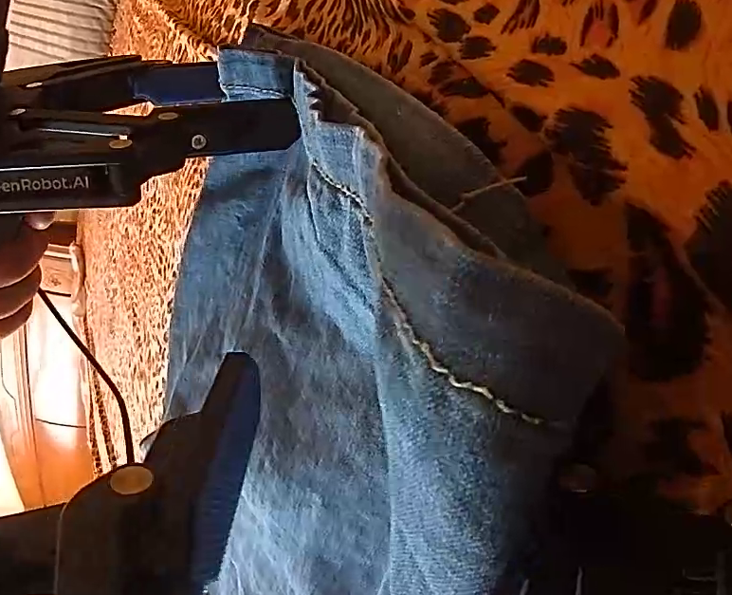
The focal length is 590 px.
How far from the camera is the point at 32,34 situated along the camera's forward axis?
1223mm

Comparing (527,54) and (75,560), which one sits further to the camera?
(527,54)

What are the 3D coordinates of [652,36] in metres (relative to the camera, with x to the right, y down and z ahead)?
(0.050, -0.043, 0.083)

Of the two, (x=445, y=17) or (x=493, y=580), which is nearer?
(x=493, y=580)

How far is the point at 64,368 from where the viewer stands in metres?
2.179

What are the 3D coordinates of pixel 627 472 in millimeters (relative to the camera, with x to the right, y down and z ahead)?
(46, 32, 92)

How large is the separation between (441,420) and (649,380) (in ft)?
0.120

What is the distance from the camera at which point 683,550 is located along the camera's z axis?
6.6 centimetres

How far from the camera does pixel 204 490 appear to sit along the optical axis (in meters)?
0.083

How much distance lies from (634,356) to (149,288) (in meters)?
0.472

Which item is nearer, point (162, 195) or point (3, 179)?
point (3, 179)

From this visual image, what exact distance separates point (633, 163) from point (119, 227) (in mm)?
708

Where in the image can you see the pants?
(337, 322)

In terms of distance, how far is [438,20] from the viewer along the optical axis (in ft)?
0.401

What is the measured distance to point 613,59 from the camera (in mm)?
91

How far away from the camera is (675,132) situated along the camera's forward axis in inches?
3.09

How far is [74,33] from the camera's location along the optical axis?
1193 millimetres

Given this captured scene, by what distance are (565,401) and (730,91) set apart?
0.053 meters
